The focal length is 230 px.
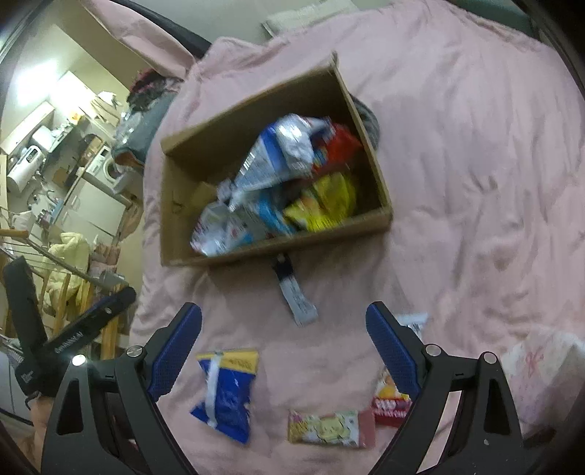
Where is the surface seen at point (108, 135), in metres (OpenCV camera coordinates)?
(-2.296, -1.418, 2.040)

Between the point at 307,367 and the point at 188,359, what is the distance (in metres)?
0.18

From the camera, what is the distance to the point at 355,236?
242mm

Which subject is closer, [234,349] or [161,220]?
[234,349]

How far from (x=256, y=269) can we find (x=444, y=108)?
1.279 ft

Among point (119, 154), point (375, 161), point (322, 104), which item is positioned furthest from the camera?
point (119, 154)

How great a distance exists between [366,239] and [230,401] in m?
0.23

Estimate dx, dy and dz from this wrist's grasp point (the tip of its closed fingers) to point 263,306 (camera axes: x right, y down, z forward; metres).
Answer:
(-0.026, 0.042, 0.140)

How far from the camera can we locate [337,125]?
22.7 cm

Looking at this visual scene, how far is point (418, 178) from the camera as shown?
0.24m

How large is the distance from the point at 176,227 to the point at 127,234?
228.2 centimetres

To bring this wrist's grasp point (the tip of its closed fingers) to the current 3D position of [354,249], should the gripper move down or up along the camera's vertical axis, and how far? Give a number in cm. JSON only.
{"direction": "up", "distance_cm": 3.0}

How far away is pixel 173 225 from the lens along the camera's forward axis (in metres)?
0.30

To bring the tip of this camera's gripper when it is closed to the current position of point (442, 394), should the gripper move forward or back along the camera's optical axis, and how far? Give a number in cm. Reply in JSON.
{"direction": "back", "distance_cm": 8.3}

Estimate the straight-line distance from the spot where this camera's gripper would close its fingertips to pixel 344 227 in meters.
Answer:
0.09

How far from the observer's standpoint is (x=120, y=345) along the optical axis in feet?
3.75

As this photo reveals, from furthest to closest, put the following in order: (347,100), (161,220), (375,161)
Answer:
(161,220)
(347,100)
(375,161)

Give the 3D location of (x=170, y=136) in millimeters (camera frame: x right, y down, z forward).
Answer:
(-195, -185, 325)

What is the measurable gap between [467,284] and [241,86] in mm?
883

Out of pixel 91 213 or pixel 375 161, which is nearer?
pixel 375 161

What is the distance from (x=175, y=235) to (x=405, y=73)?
0.53 meters

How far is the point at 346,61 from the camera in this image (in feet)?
1.45

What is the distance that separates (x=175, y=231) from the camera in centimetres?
30.3

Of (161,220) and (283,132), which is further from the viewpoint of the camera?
(161,220)

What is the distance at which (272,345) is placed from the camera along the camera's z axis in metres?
0.24

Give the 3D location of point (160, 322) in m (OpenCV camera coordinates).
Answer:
(-0.220, 0.143, 0.343)

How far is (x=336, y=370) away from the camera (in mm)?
192
